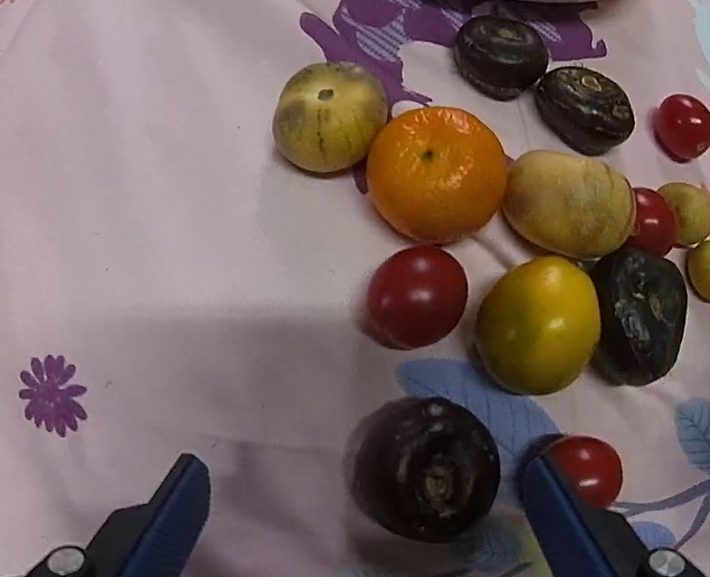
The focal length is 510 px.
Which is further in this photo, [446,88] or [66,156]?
[446,88]

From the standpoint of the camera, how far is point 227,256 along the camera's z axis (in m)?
0.167

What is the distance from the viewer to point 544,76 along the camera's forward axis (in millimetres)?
195

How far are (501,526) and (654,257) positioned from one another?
0.348 feet

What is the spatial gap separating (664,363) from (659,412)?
0.028 meters

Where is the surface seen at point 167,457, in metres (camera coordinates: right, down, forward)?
(-0.058, 0.051, 0.142)

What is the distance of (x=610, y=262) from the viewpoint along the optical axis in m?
0.156

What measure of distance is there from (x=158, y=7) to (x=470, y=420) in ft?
0.732

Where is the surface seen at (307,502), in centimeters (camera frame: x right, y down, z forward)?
(-1.4, 6.3, 14.2)

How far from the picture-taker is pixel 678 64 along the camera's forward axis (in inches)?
9.27

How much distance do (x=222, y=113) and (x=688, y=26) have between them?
0.984 ft

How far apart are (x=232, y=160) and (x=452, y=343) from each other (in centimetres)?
10.2

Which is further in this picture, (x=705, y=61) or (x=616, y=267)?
(x=705, y=61)

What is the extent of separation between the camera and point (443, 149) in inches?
5.82

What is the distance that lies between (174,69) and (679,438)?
25.1 centimetres

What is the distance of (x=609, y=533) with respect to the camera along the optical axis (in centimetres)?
7.7

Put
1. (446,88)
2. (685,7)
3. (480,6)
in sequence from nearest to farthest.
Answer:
(446,88), (480,6), (685,7)

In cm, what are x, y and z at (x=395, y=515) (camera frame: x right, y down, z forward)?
(1.1, 6.2, 13.0)

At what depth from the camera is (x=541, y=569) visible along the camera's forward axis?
0.140m

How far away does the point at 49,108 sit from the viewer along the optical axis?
0.590ft

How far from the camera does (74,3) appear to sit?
0.663 ft

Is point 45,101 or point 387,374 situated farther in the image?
point 45,101

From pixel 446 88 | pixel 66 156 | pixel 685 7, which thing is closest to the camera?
pixel 66 156
